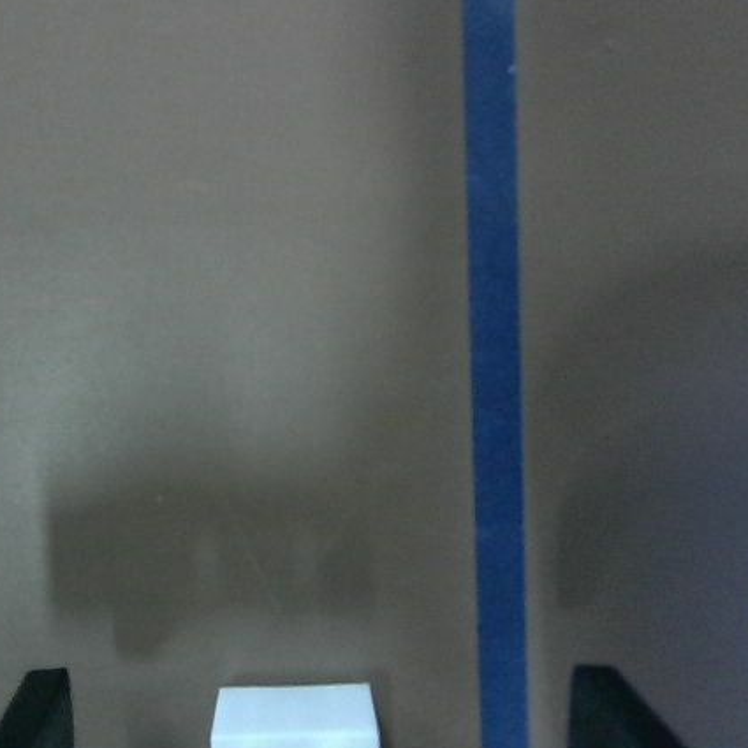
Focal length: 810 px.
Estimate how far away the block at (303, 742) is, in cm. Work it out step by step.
Real size ≈ 3.2 cm
Edges: (210, 742), (381, 742)
Size in pixels = 381 - 210 = 171 px
Distance = focal length · real size / size in pixels = 810 · 3.2 / 171 = 15.2 cm
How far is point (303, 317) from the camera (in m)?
0.16
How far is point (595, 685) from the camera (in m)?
0.14
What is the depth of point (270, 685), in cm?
16.9
